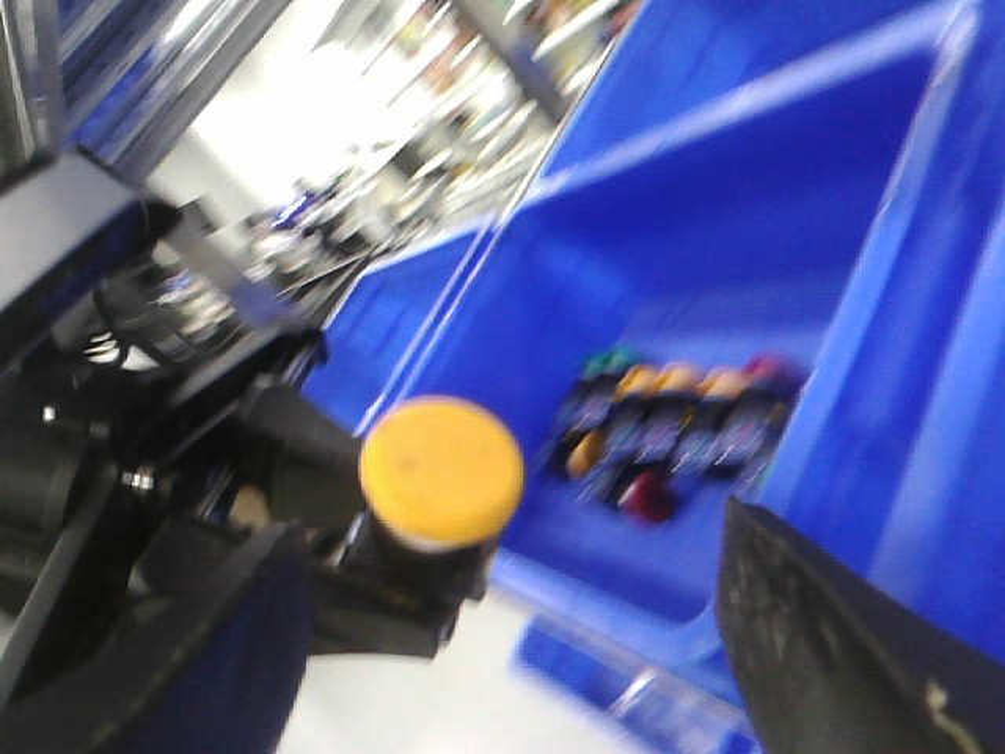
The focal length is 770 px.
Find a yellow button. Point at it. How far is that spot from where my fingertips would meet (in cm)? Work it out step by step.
Where the fingertips would meet: at (513, 569), depth ≈ 11.7 cm
Yellow button: at (442, 464), depth ≈ 17.4 cm
Forward = object depth - fingertip depth = 17.4 - 11.7 = 5.7 cm
Right of the fingertips ≈ -1.6 cm
Down from the fingertips ≈ -0.8 cm
Total distance = sqrt(forward^2 + right^2 + down^2) = sqrt(5.7^2 + (-1.6)^2 + (-0.8)^2) = 6.0 cm
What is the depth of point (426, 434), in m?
0.178
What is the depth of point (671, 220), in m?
0.604
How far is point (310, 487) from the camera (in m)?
0.221
